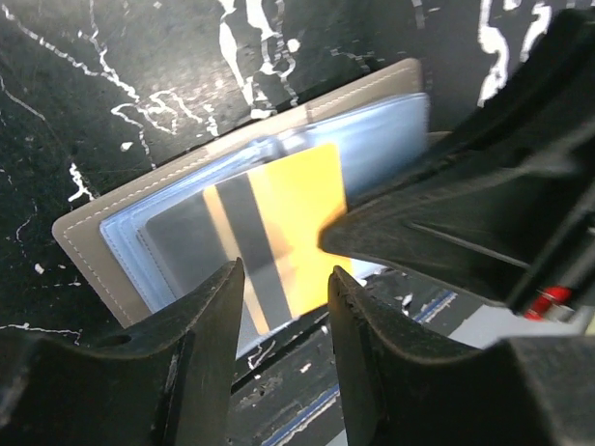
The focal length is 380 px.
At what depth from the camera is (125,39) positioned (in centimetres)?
11.2

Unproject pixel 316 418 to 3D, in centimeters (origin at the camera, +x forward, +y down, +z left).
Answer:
(26.3, 13.7, -1.3)

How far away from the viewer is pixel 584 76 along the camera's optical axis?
115mm

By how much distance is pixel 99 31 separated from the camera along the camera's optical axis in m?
0.107

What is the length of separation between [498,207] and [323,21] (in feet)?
0.320

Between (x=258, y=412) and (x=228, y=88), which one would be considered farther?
(x=258, y=412)

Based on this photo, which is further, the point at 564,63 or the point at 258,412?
the point at 258,412

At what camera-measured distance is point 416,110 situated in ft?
0.551

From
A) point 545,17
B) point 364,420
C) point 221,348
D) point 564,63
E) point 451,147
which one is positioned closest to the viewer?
point 364,420

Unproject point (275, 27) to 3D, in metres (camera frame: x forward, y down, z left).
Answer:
(0.137, -0.071, 0.008)

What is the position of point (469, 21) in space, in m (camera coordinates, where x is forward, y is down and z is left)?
(0.193, -0.103, -0.088)

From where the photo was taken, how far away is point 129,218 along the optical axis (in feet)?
0.424

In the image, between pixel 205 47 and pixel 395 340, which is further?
pixel 205 47

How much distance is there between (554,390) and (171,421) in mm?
57

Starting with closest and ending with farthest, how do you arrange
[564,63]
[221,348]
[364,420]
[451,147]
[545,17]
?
1. [364,420]
2. [221,348]
3. [564,63]
4. [451,147]
5. [545,17]

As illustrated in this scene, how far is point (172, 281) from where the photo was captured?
0.145 m

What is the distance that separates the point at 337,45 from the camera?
15.5 centimetres

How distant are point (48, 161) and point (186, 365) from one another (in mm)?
83

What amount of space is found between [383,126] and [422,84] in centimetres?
4.8

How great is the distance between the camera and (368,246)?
16.1cm

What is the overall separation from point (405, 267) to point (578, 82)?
0.086 meters

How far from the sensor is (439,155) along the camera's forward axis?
0.500 feet

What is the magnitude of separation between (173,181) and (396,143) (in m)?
0.096
